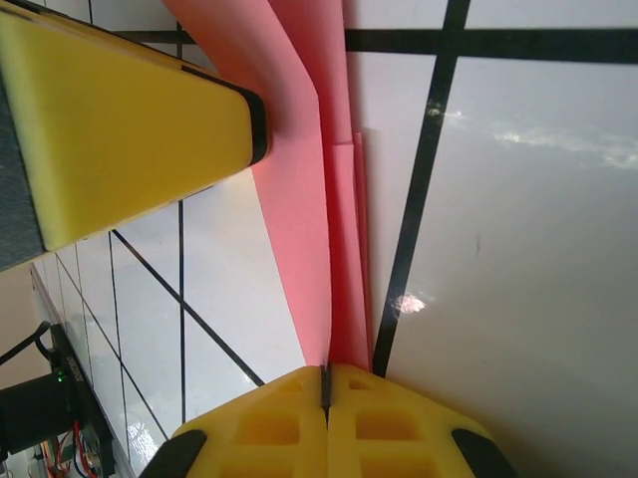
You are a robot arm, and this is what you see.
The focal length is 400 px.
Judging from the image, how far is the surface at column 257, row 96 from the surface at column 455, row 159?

4.7 cm

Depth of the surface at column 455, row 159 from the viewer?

6.5 cm

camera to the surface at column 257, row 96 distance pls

8.8 cm

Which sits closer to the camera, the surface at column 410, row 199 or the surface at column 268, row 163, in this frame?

the surface at column 410, row 199

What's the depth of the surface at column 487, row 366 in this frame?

6.7 cm

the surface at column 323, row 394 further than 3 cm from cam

yes

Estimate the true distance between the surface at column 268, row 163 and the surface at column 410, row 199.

3.8 cm

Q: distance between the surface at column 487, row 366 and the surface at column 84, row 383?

43.7 cm

